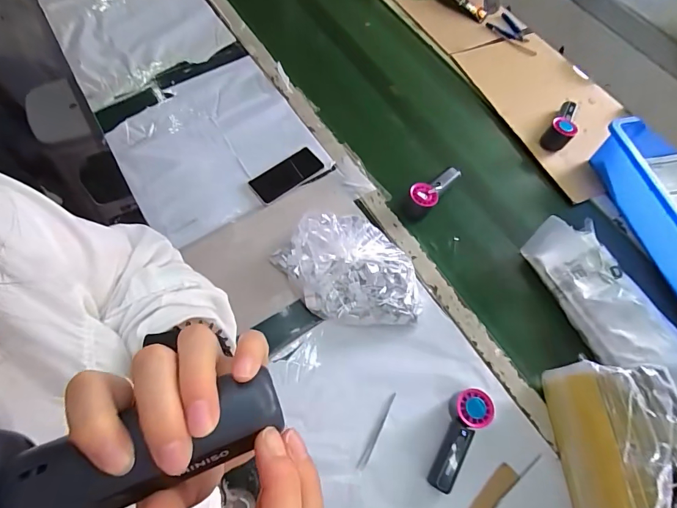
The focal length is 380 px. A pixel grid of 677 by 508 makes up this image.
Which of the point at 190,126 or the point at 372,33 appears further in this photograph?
the point at 372,33

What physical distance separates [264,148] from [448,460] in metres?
0.693

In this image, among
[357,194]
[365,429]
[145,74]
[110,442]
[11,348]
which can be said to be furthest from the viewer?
[145,74]

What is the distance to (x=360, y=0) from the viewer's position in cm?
115.2

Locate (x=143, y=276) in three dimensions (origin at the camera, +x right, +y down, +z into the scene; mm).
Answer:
(-168, 19, 322)

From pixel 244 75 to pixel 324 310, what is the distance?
0.617m

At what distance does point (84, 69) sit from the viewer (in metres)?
0.882

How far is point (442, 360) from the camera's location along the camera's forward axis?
0.670m

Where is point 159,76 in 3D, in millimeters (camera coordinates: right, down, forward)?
(-432, -426, 899)

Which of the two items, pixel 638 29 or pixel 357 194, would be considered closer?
pixel 638 29

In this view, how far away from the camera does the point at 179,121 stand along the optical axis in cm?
85.6

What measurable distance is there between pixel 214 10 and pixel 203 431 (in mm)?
1147

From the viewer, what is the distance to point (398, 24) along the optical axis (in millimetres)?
1123

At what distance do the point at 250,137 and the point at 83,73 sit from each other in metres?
0.443

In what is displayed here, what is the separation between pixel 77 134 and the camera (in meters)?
1.163

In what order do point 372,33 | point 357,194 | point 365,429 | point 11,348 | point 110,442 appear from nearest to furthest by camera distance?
point 110,442 < point 11,348 < point 365,429 < point 357,194 < point 372,33

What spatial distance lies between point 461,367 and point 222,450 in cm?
57.4

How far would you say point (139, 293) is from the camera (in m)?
0.311

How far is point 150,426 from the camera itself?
0.138 m

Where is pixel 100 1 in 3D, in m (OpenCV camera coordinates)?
(-0.630, -0.667, 0.984)

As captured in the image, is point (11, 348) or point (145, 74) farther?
point (145, 74)

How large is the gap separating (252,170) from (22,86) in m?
1.169

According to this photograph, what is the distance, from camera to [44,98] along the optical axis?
46.25 inches
